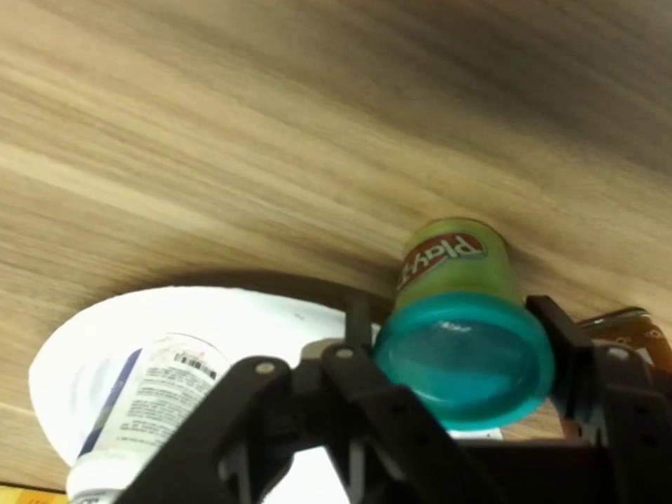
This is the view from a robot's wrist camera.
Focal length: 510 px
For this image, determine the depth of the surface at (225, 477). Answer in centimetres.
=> 8.9
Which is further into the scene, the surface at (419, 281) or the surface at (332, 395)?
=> surface at (419, 281)
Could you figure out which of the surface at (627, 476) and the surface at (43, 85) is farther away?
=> surface at (43, 85)
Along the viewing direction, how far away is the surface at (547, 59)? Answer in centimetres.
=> 14.4
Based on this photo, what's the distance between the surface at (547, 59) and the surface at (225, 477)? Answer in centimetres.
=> 13.4
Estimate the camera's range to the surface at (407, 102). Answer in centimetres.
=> 15.7
